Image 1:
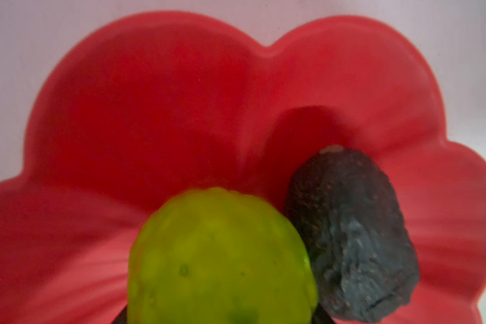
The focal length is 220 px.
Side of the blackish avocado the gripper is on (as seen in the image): left
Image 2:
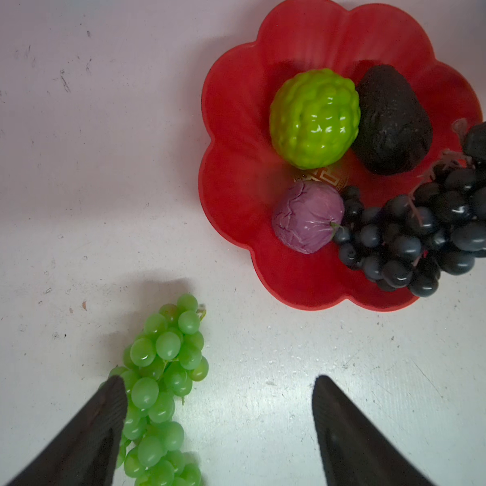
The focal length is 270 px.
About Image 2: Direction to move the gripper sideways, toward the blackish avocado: right.
